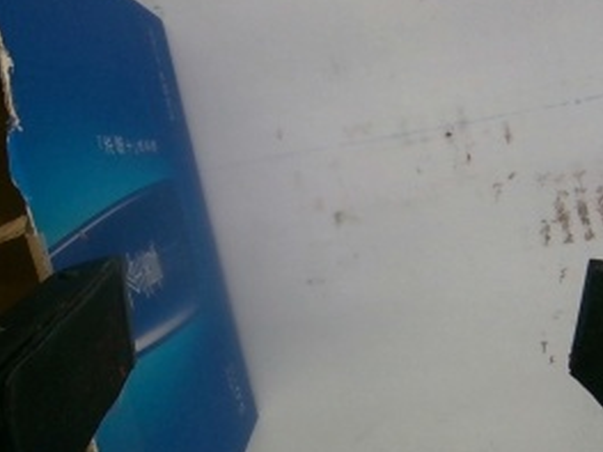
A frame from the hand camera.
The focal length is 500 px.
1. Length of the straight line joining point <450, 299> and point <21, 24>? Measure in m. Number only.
0.246
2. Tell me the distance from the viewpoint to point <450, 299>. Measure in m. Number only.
0.293
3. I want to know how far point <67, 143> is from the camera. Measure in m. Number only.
0.159
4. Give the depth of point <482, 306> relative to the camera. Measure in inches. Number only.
11.5
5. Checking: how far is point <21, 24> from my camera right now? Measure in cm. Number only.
14.6
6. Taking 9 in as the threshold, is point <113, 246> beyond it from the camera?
No.
